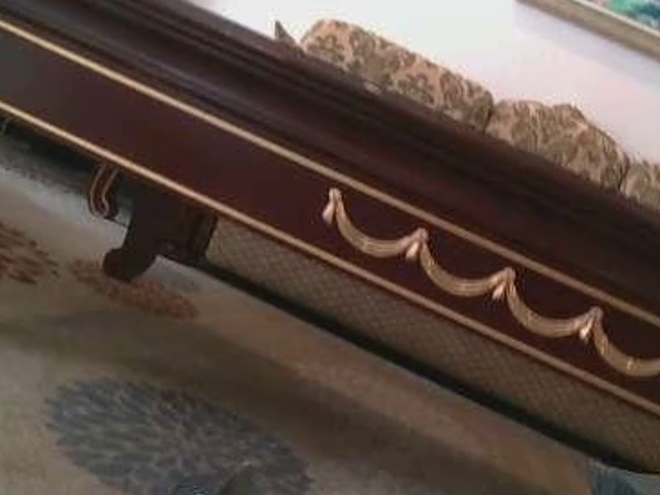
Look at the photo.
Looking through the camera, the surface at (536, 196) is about 76.8 cm away.
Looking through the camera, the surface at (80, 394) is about 95.3 cm away.
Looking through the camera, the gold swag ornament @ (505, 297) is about 79.6 cm away.
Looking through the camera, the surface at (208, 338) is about 145.0 cm away.
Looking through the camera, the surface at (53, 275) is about 143.2 cm away.
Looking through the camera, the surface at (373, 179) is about 82.3 cm away.
